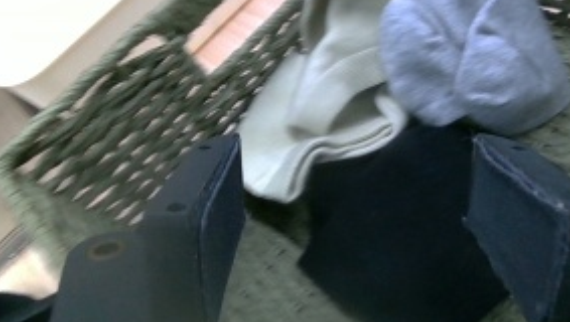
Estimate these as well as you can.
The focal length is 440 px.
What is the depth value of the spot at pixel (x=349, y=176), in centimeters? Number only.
20.4
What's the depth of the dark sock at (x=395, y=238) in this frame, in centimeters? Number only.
18.8
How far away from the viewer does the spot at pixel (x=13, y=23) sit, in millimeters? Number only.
396
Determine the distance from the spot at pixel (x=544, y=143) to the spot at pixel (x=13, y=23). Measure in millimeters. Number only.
430
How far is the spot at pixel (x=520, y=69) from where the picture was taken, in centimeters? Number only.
18.5
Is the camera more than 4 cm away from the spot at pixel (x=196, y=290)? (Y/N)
Y.
